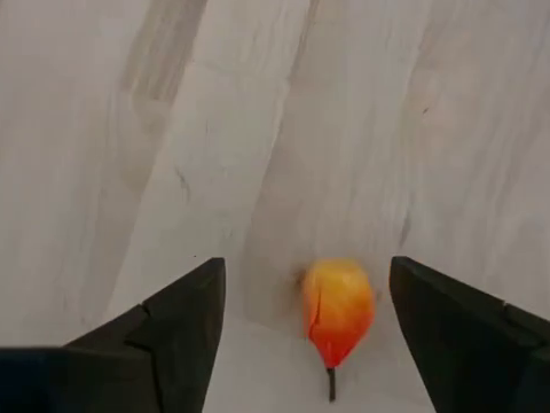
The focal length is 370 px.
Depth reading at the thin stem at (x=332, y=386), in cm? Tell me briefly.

Depth: 14.4 centimetres.

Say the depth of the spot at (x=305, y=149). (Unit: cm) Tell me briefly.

Around 15.5 centimetres.

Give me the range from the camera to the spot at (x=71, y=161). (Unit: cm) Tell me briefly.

Around 16.2 centimetres.

